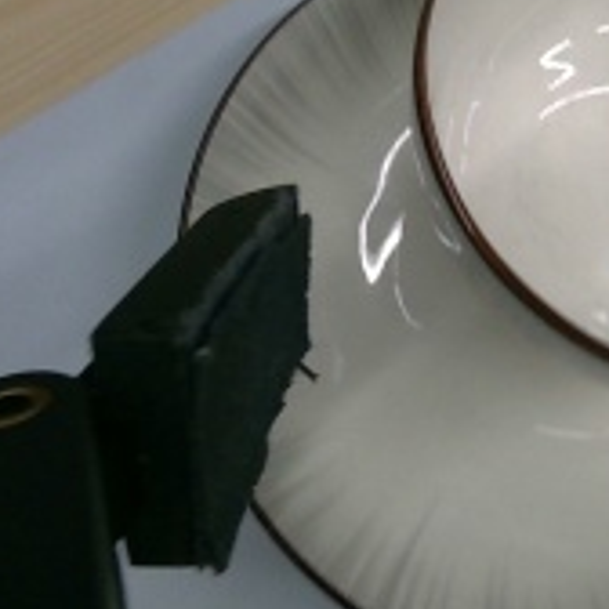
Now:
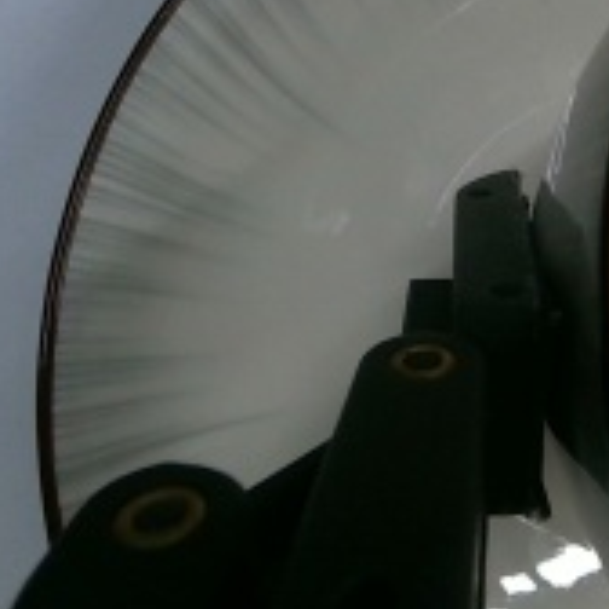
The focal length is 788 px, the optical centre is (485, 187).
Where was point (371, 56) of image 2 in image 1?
[346, 120]
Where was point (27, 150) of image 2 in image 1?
[141, 215]
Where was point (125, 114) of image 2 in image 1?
[205, 160]
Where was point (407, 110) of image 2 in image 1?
[375, 151]
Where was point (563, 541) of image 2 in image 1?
[524, 411]
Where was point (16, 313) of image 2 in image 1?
hidden
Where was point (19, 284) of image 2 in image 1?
hidden
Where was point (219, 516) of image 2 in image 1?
on the gripper
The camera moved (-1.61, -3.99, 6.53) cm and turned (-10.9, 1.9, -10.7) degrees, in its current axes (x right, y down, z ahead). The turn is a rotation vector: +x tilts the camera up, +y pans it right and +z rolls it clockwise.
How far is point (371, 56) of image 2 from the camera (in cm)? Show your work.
Same point in image 1: (346, 120)
Lens distortion: small
Corrected for the turn = (346, 120) rotated by (10.9, -1.9, 10.7) degrees = (343, -64)
Disparity in y = -64 - 56 = -120 px
Pixels from centre = -64 - 187 = -251 px
Depth = (focal length × move down - pixels from centre × move ahead) / disparity = (788 × (-3.99) - (-251) × 6.53) / (-120) = (-3144.12 - (-1639.03)) / (-120) = -1505.09 / (-120) = 12.5 cm
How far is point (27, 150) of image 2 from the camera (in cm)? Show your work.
Same point in image 1: (141, 215)
Lens distortion: small
Corrected for the turn = (141, 215) rotated by (10.9, -1.9, 10.7) degrees = (118, -5)
Disparity in y = -5 - 150 = -155 px
Pixels from centre = -5 - 187 = -192 px
Depth = (focal length × move down - pixels from centre × move ahead) / disparity = (788 × (-3.99) - (-192) × 6.53) / (-155) = (-3144.12 - (-1253.76)) / (-155) = -1890.36 / (-155) = 12.2 cm
